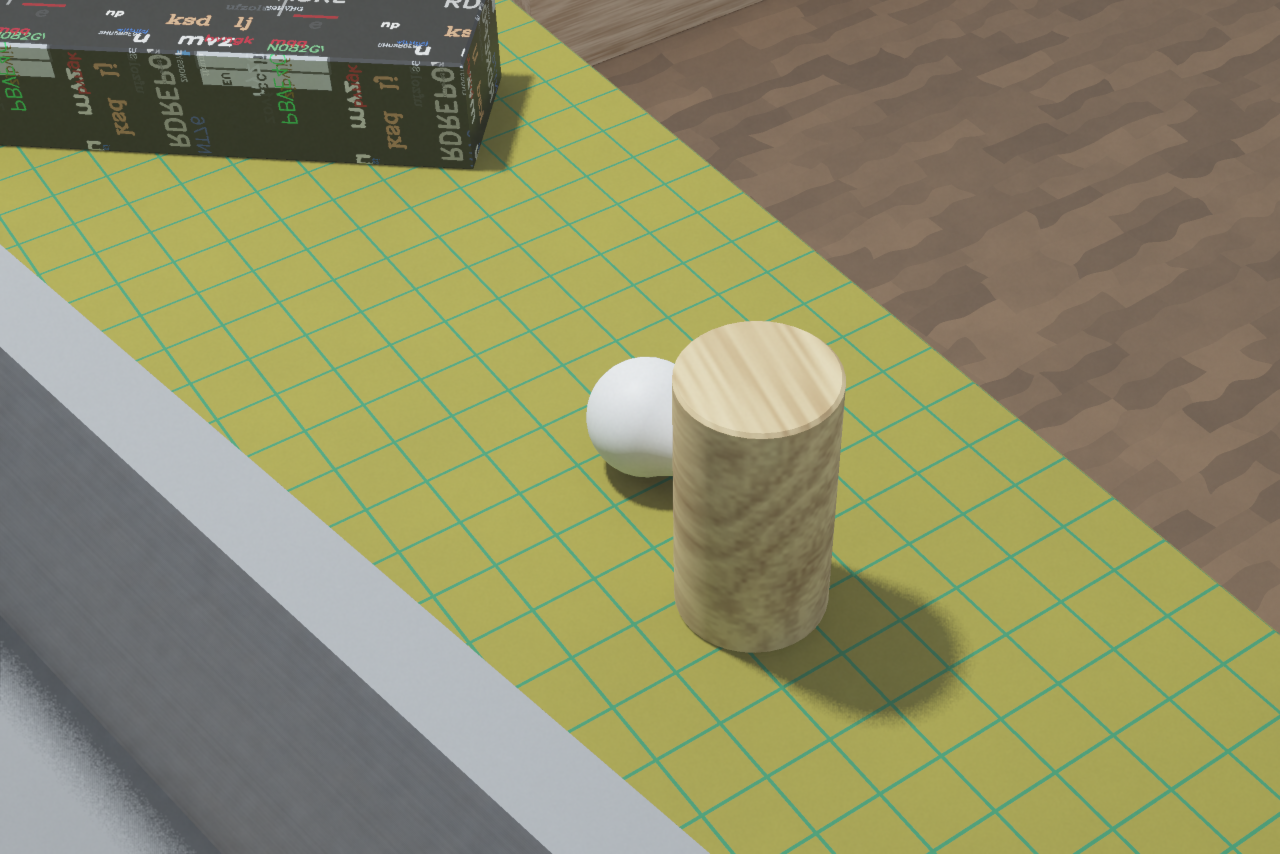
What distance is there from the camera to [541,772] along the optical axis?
212mm

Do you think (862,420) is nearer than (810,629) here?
No

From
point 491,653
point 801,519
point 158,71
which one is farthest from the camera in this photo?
point 158,71

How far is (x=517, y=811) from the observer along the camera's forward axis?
208 millimetres

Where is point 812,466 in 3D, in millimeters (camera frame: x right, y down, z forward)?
(33, 8, 341)

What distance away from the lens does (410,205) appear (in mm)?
492

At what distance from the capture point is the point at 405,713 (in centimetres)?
21.8

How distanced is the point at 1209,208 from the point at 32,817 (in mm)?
1683

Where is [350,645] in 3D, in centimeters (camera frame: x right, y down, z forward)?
(-3.7, 2.8, 22.6)

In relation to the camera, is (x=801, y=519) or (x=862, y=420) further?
(x=862, y=420)

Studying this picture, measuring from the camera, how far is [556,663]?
37.5cm

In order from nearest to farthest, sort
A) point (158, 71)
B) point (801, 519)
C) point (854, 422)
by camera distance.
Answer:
point (801, 519)
point (854, 422)
point (158, 71)

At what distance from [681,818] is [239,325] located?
0.188 metres

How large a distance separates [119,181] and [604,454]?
0.188m

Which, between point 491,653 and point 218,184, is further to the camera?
point 218,184

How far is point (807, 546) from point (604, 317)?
4.73 inches

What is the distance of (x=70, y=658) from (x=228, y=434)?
0.292 feet

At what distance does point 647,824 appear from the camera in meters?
0.206

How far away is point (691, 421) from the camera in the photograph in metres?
0.337

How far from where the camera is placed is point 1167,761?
35.4 cm

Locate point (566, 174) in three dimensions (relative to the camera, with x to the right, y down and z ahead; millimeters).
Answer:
(-21, -72, 501)

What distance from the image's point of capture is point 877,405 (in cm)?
43.0

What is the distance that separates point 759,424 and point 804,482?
0.018 meters
